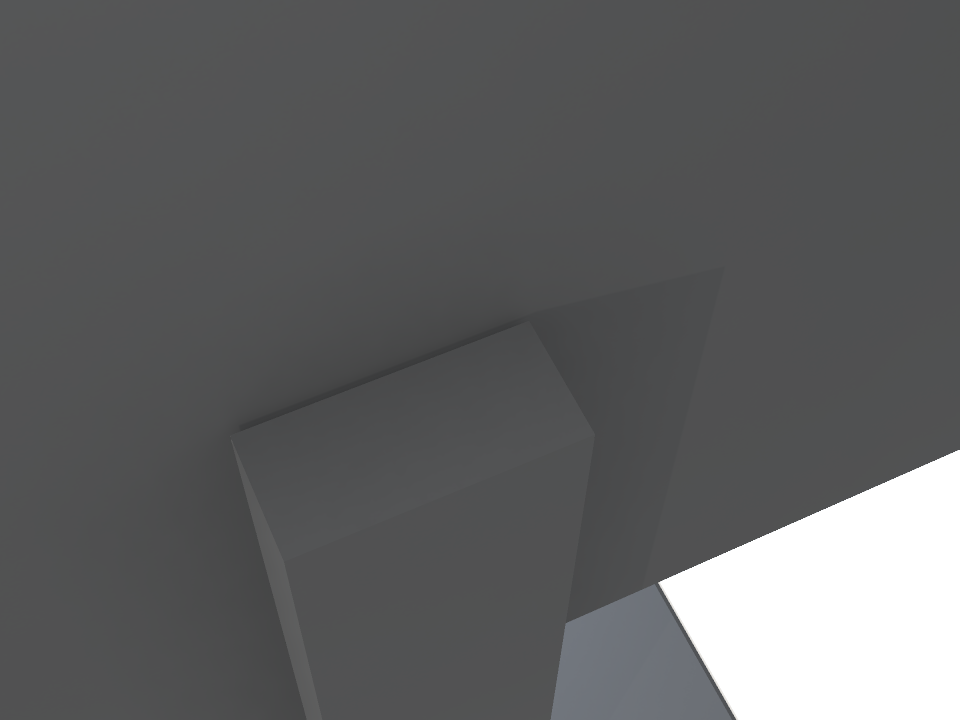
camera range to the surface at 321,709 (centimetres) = 28.9
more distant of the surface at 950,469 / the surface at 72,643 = surface at 950,469
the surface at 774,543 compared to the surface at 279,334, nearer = surface at 279,334
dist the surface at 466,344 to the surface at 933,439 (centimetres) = 20.0
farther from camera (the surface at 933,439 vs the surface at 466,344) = surface at 933,439
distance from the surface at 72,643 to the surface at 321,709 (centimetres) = 5.0
